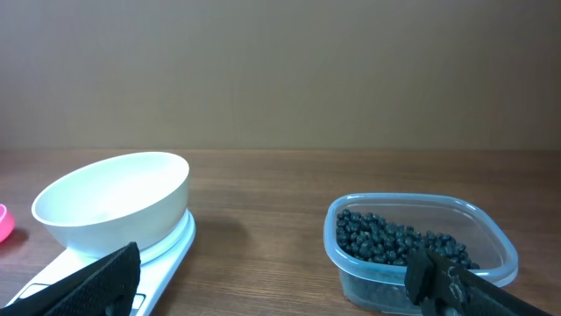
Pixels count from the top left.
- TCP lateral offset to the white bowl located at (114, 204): Left: 23 centimeters.
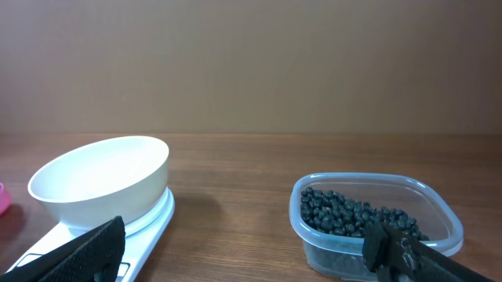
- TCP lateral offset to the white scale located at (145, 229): Left: 13 centimeters.
